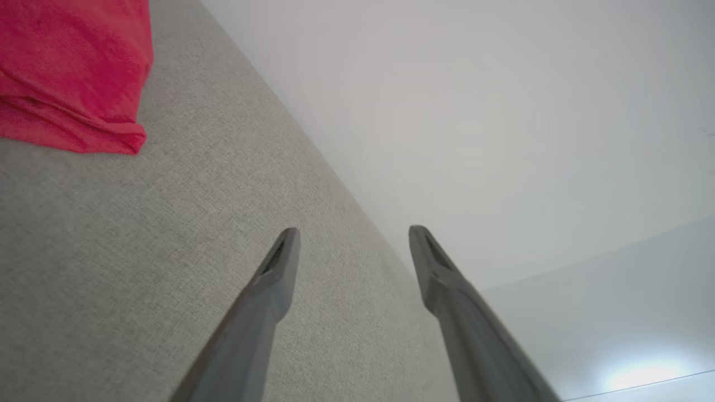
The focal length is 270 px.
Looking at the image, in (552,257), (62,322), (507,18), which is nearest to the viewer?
(62,322)

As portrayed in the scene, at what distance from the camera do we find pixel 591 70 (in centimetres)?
47.7

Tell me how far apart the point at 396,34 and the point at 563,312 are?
3.109 feet

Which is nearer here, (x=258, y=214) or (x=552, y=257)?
(x=258, y=214)

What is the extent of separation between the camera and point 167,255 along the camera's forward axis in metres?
0.171

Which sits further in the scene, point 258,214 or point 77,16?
point 258,214

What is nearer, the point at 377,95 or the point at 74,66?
the point at 74,66

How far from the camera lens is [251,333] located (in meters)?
0.063

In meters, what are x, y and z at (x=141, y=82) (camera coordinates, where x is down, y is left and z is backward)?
(-0.072, 0.137, -0.171)

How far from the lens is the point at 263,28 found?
1.585ft

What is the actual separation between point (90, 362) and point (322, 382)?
0.159 metres

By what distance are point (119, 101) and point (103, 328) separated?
0.130 meters

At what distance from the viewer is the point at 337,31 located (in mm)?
478

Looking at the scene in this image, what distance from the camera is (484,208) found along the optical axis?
65.4cm

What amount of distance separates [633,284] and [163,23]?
3.916 ft

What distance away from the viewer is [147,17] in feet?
0.664

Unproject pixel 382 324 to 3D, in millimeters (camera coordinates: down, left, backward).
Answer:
(156, -32, -329)

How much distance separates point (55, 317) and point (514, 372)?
187 millimetres

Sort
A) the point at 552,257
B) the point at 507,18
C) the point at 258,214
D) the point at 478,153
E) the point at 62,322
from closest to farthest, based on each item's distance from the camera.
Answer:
the point at 62,322, the point at 258,214, the point at 507,18, the point at 478,153, the point at 552,257

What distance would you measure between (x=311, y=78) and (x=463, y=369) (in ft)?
1.776

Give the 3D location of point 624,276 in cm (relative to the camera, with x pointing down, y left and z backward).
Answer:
(23.0, -76.3, -74.1)

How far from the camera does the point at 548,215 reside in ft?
2.140

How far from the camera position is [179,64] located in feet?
0.839
